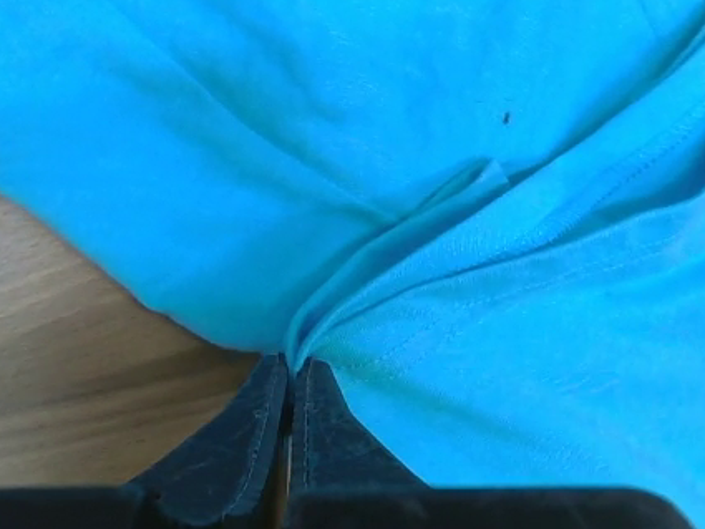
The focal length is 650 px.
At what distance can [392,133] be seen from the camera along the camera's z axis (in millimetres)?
174

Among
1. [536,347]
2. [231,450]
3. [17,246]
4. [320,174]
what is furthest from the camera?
[536,347]

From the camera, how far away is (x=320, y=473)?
80mm

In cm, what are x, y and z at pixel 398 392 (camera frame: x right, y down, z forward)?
(1.2, 3.4, 17.3)

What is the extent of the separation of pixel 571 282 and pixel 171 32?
128 mm

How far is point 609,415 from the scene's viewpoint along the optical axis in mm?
201

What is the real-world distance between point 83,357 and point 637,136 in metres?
0.168

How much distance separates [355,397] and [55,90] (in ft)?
0.336

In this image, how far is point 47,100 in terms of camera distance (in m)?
0.142

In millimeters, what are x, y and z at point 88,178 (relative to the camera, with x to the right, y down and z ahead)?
(-61, -20, 148)

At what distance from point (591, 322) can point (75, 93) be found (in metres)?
0.154

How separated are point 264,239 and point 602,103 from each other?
11.1 centimetres

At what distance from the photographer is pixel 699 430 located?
21.7 cm

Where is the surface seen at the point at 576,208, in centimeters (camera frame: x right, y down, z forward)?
(6.4, -1.6, 19.1)

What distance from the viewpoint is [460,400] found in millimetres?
179

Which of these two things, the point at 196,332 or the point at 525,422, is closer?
the point at 196,332

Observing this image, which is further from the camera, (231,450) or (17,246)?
(17,246)

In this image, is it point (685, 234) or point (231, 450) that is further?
point (685, 234)

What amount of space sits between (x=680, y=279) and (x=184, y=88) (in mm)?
158

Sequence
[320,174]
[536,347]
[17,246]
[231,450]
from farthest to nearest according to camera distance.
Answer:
[536,347] > [320,174] > [17,246] > [231,450]

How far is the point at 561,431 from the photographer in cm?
19.2

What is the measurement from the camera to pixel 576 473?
19.4cm

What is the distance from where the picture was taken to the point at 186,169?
0.508ft
